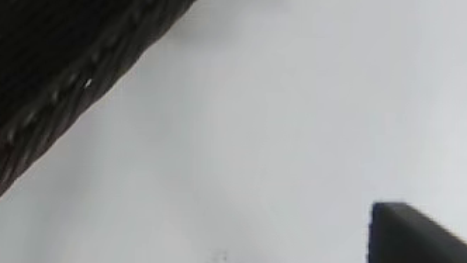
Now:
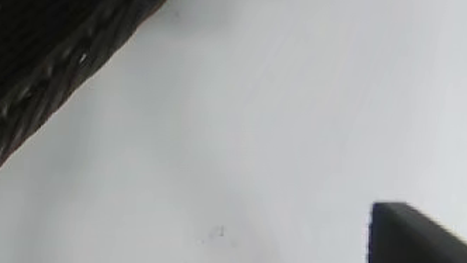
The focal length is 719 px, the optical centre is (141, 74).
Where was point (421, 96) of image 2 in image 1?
[424, 120]
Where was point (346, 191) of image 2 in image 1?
[350, 216]
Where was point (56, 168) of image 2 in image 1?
[61, 191]
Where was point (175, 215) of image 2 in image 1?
[179, 239]
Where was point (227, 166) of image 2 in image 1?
[231, 190]
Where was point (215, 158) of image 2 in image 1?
[219, 181]
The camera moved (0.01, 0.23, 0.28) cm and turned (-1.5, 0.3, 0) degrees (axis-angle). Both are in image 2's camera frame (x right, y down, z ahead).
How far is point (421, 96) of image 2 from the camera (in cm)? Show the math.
In image 1: (424, 120)
Lens distortion: small
With the camera's turn undone = (424, 120) rotated by (1.5, -0.3, 0) degrees = (419, 101)
Disparity in y = 101 - 96 = 5 px, too small to triangulate
Depth: about 31.0 cm
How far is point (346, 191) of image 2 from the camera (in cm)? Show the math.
In image 1: (350, 216)
Lens distortion: small
With the camera's turn undone = (350, 216) rotated by (1.5, -0.3, 0) degrees = (345, 196)
Disparity in y = 196 - 191 = 5 px, too small to triangulate
Depth: about 31.5 cm
